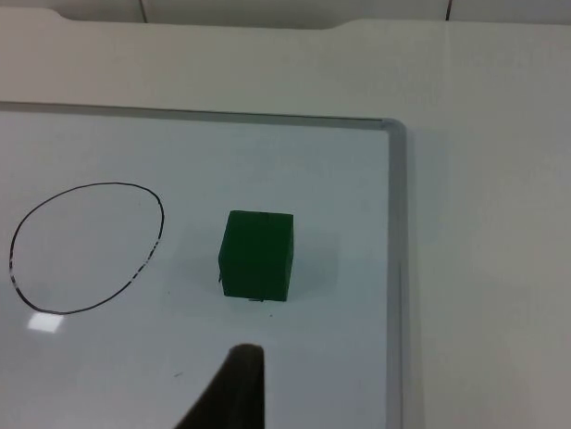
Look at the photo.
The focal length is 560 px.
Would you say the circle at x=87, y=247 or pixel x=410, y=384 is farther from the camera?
The circle at x=87, y=247, it's more distant.
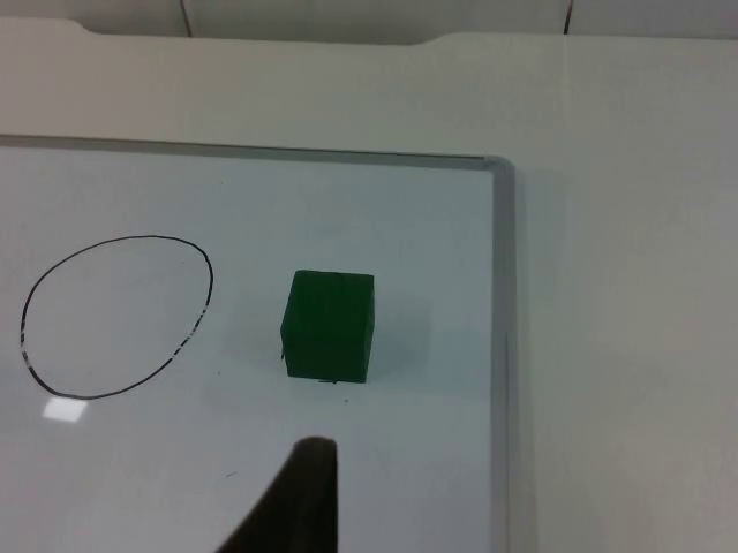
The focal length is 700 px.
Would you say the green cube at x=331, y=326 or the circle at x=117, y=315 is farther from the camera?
The circle, it's more distant.
